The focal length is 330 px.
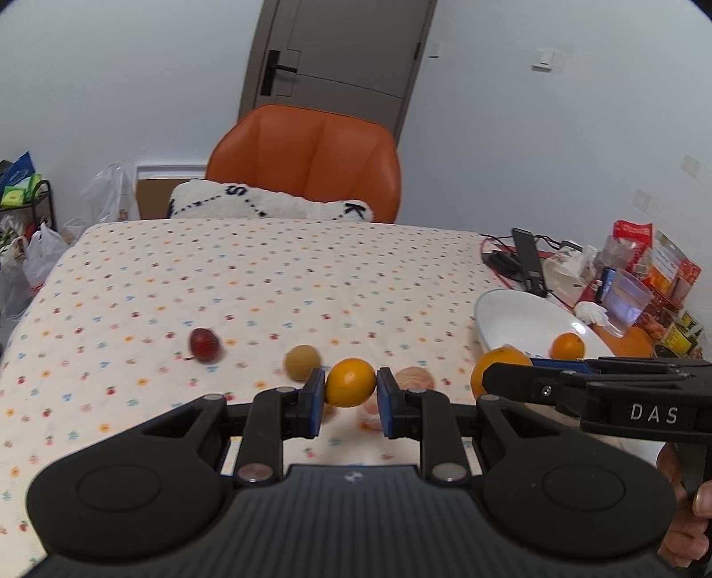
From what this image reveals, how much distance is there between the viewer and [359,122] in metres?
0.756

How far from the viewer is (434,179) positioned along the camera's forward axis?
1480 millimetres

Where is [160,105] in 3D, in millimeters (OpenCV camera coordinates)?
(-887, -889, 1149)

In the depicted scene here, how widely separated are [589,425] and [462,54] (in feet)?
5.453

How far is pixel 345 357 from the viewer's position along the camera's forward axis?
271 millimetres

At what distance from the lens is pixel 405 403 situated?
0.368ft

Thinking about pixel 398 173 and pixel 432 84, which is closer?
pixel 398 173

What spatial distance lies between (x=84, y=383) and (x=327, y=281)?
0.263 meters

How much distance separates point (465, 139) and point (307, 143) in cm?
84.4

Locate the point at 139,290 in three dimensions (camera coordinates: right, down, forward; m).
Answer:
(-0.207, -0.008, 0.274)

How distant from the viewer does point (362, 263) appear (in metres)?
0.419

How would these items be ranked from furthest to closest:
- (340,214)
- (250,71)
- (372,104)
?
(372,104)
(250,71)
(340,214)

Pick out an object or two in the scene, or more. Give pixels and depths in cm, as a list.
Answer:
- orange leather chair (307,162): 77.8 cm
- tan round fruit (302,363): 23.1 cm
- white ceramic bowl (516,318): 35.5 cm
- dark red round fruit (204,345): 22.1 cm
- flower-dotted cream tablecloth (276,285): 33.6 cm
- small smooth orange citrus fruit (350,383): 14.9 cm

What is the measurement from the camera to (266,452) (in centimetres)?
6.7

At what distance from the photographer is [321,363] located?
0.242 m

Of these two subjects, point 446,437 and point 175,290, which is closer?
point 446,437

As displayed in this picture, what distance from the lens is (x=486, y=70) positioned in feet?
3.544

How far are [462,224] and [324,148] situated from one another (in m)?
0.791
